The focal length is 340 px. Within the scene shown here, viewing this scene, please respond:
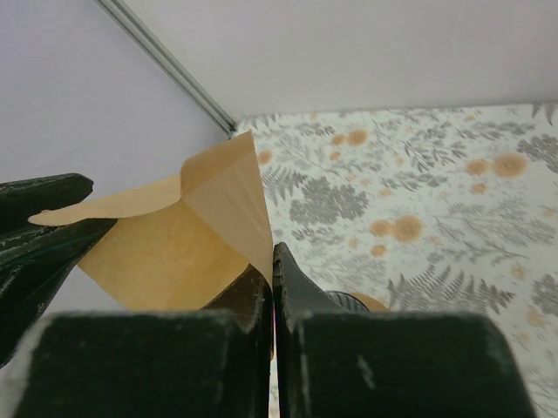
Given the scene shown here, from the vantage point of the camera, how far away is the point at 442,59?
0.522 m

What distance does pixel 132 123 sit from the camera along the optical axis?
2.362ft

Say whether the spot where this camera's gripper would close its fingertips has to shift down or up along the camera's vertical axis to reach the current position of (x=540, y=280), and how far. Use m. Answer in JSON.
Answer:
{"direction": "down", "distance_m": 0.070}

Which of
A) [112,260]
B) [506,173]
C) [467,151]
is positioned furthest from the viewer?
[467,151]

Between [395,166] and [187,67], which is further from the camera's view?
[187,67]

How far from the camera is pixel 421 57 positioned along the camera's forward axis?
20.95 inches

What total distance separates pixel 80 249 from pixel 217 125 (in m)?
0.800

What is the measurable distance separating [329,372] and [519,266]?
0.513m

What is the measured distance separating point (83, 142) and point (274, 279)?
2.216 ft

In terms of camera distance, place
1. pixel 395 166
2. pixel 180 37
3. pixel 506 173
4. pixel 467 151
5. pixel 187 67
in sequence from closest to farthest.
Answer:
pixel 506 173, pixel 467 151, pixel 395 166, pixel 180 37, pixel 187 67

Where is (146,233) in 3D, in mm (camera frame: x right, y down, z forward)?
(-64, 12, 166)

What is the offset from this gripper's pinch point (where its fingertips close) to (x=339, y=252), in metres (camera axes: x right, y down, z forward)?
(0.106, 0.054, 0.424)

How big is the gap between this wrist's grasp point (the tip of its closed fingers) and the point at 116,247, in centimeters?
7.6

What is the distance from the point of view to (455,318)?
0.111ft

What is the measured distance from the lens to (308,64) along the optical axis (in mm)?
632

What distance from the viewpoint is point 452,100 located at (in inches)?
23.06

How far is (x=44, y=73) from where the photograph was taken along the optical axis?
582mm

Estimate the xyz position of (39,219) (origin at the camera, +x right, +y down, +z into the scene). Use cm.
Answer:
(-9.4, 0.3, 13.4)

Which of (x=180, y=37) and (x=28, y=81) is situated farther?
(x=180, y=37)

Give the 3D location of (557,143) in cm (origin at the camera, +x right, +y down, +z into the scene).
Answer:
(39.7, -9.5, 48.0)

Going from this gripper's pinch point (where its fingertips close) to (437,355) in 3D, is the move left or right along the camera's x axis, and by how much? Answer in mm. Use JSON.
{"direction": "right", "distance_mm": 17}

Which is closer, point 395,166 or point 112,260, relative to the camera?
point 112,260

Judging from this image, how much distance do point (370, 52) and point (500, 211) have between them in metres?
0.318

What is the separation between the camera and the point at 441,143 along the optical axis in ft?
1.869

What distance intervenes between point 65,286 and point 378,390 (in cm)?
75.6

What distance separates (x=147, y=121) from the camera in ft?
2.456

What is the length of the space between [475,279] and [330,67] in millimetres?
426
